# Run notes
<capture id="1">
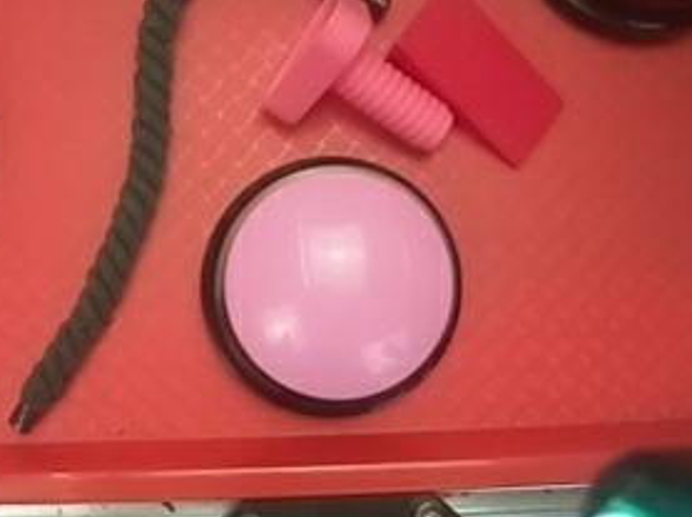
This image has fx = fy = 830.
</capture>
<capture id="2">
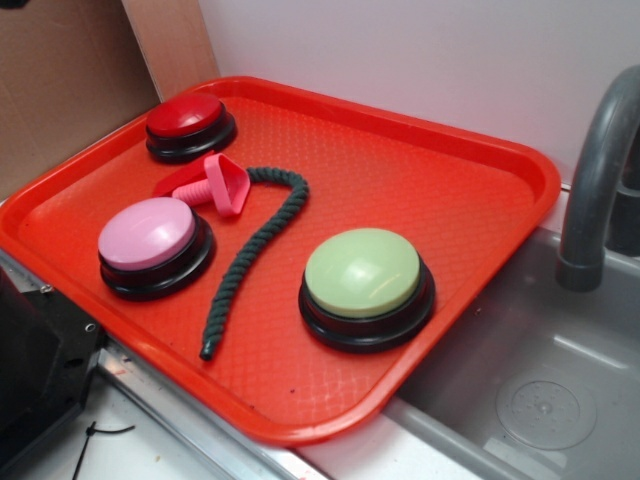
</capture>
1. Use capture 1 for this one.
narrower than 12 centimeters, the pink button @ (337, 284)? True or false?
True.
